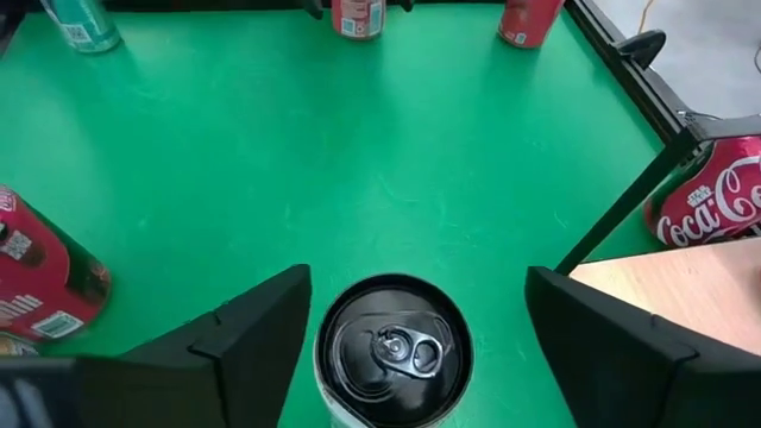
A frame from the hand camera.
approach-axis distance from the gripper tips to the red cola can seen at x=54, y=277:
0.108 m.
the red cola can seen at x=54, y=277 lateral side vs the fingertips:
Left.
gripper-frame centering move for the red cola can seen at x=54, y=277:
Left: 0.213 m, down: 0.061 m.
